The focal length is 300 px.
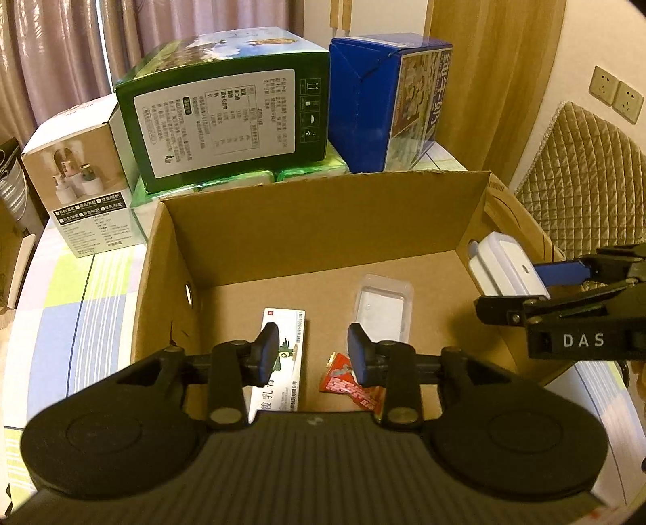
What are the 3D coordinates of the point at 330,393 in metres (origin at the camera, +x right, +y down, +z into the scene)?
(0.014, 0.125, 0.256)

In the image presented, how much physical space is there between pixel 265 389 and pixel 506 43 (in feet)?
2.689

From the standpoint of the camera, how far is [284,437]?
54mm

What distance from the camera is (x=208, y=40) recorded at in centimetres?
30.4

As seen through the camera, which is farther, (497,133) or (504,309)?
(497,133)

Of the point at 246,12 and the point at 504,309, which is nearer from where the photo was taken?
the point at 504,309

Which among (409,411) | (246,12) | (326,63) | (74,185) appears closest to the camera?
(409,411)

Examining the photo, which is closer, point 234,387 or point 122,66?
point 234,387

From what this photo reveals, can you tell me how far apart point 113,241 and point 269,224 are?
9.61 inches

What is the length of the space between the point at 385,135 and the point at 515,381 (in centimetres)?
33.6

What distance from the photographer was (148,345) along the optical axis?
0.157m

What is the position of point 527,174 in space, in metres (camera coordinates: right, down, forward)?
(0.637, -0.246, 0.714)

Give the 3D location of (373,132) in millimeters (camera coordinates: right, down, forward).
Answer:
(72, -155, 350)

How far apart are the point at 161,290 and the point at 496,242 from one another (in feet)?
0.767

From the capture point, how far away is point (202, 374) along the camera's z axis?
0.095m

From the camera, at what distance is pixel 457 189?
0.942 ft

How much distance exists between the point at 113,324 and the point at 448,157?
632 mm

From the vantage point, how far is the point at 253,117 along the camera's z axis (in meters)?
0.263

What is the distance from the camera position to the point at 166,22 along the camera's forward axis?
31.42 inches

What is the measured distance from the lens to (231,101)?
24.3cm

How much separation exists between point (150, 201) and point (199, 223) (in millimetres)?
85

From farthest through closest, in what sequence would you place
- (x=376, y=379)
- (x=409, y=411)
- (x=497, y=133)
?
(x=497, y=133) → (x=376, y=379) → (x=409, y=411)

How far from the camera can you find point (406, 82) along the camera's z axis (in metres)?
0.308
